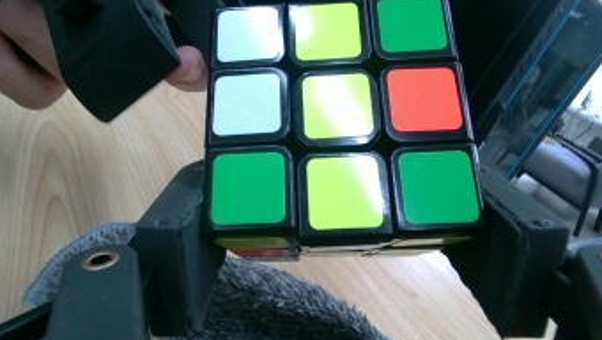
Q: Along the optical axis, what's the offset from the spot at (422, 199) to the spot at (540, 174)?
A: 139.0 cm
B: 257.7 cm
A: B: 257.7 cm
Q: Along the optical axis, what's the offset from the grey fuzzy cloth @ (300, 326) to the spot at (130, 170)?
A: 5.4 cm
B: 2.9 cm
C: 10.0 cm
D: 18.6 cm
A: C: 10.0 cm
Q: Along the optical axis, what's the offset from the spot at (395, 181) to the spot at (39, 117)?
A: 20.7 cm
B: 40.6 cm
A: A: 20.7 cm
